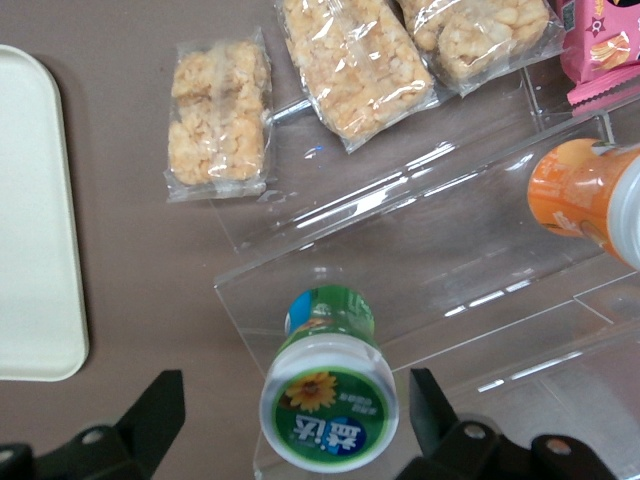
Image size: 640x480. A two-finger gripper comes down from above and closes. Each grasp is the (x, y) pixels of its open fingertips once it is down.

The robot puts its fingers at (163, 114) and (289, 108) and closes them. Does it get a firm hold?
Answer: Yes

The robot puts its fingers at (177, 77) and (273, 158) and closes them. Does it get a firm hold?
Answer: No

